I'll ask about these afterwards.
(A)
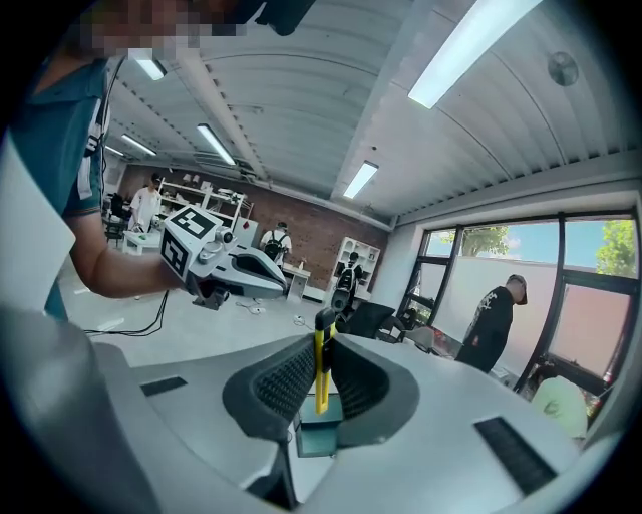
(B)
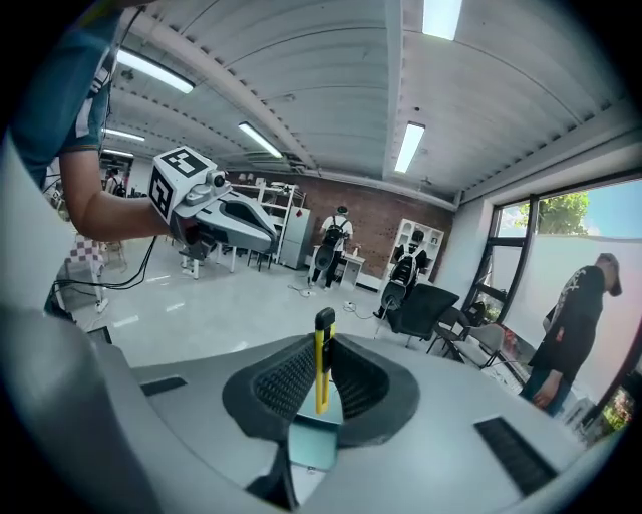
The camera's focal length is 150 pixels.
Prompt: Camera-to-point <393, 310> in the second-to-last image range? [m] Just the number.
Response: 1.89

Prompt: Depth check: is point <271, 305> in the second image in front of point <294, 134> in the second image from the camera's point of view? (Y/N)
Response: Y

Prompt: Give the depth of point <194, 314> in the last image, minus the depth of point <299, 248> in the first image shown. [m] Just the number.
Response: -3.12

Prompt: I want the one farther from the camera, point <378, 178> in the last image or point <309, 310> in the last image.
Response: point <378, 178> in the last image

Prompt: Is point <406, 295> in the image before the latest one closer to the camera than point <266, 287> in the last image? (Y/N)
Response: N

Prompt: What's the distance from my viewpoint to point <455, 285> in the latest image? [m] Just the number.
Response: 2.81

